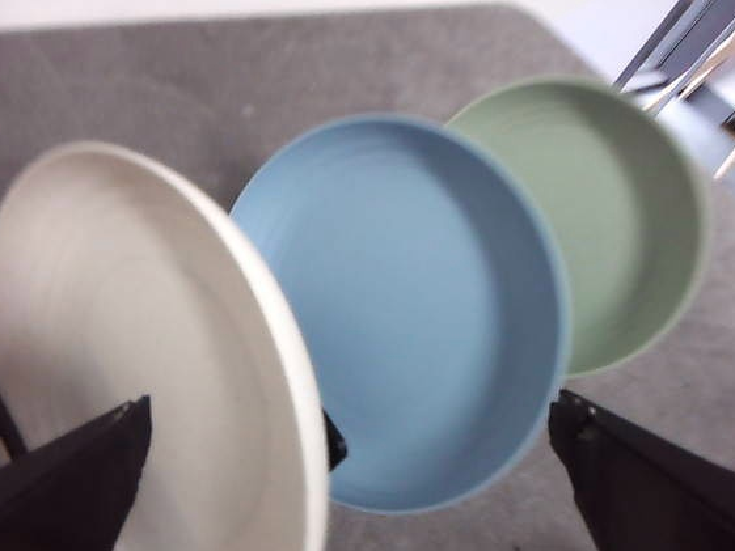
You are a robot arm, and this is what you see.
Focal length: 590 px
Is the gripper to the left of the blue plate at (415, 265) in the image? True or false? True.
Please say if the green plate at (620, 194) is on the left or right of the tool. Right.
Along the approach direction, how far must the gripper still advance to reach the blue plate at (415, 265)? Roughly 7.1 in.
What advance is still needed to bring the fingertips level with the green plate at (620, 194)? Roughly 10.4 in.
